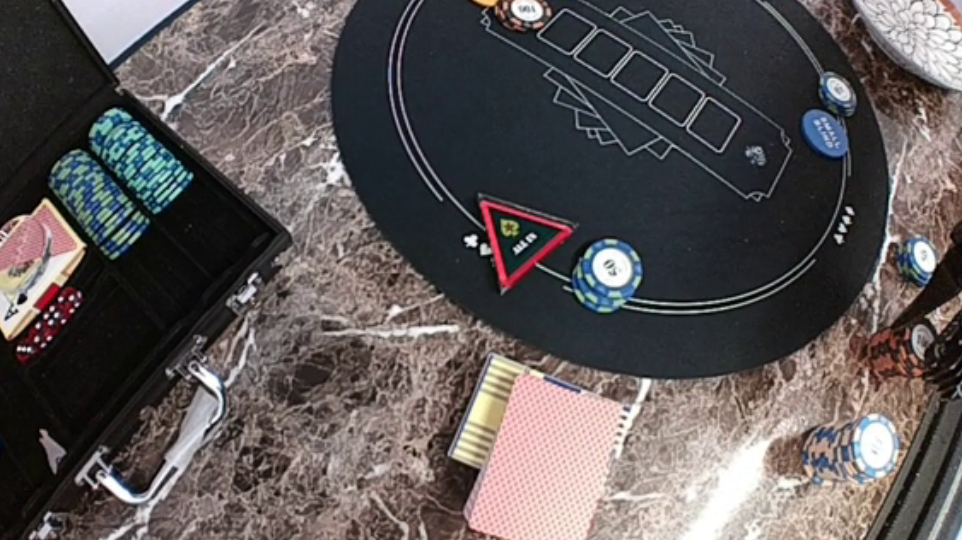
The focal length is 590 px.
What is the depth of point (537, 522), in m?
0.293
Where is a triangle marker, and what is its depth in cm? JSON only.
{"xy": [523, 234], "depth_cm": 38.0}
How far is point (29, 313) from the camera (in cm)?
34.0
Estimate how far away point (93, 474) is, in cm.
30.5
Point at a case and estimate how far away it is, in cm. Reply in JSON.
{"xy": [14, 86], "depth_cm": 32.9}
